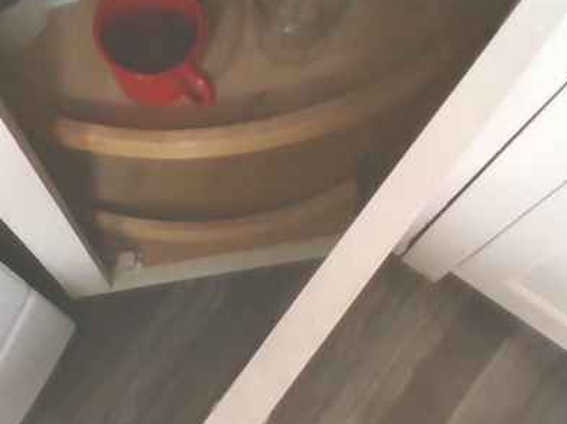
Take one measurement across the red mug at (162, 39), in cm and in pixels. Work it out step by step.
Physical size ≈ 8.5 cm
Edges: (99, 48), (204, 34)
Size in pixels = sqrt((204 - 99)^2 + (48 - 34)^2) = 106 px
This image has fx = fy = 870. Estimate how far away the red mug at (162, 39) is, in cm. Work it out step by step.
Depth = focal length * physical size / size in pixels = 870 * 8.5 / 106 = 69.8 cm
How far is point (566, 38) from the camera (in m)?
0.587
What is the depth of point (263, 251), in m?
1.146
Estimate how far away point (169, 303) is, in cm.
117.2
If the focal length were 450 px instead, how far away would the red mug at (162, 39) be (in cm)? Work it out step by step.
Depth = focal length * physical size / size in pixels = 450 * 8.5 / 106 = 36.1 cm
